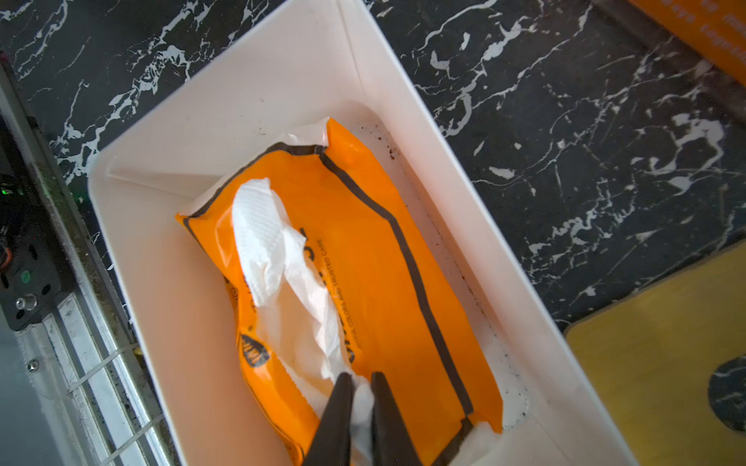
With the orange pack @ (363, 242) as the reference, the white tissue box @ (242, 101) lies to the left in the picture.
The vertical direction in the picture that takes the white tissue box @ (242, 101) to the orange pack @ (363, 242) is down.
